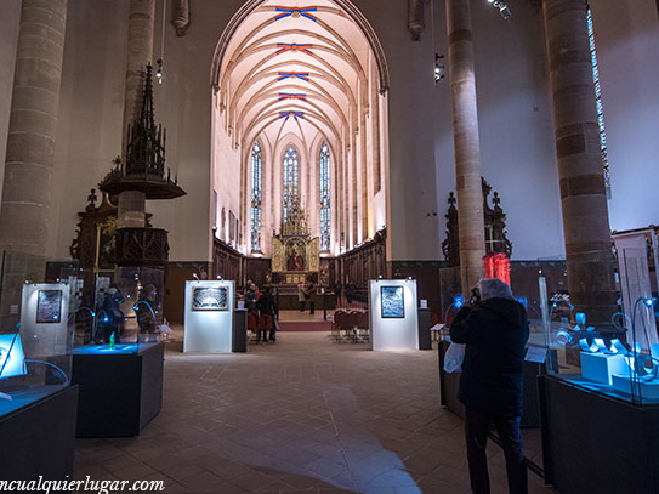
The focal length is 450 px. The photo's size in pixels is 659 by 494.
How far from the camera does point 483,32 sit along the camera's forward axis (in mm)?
15730

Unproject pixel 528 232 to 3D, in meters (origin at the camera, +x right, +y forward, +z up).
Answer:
(6.53, 15.24, 0.52)

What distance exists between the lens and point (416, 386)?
6.06 metres

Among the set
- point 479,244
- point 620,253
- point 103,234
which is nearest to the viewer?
point 620,253

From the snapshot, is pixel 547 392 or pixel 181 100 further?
pixel 181 100

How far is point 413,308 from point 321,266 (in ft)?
64.9

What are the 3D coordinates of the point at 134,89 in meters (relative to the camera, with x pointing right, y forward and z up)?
(-4.16, 9.17, 3.35)

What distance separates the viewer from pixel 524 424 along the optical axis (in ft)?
14.3

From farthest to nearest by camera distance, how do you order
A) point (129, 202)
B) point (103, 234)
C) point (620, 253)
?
1. point (103, 234)
2. point (129, 202)
3. point (620, 253)

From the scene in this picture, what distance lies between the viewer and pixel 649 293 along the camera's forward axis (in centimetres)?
282

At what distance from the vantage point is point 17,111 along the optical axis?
556cm

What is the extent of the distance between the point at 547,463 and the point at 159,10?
52.0 ft

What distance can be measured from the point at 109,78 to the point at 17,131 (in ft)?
33.4

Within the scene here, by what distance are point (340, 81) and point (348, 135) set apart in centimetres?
382

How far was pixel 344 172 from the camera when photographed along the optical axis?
28747 millimetres

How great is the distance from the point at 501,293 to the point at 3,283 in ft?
8.84

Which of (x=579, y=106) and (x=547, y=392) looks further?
(x=579, y=106)

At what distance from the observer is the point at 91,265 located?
13613 mm

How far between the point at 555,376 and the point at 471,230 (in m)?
7.60

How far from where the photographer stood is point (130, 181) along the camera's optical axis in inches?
269

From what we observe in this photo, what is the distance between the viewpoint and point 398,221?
1477 centimetres

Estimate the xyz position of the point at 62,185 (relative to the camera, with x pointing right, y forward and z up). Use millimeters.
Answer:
(-8526, 13823, 1981)

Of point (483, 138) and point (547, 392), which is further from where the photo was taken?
point (483, 138)
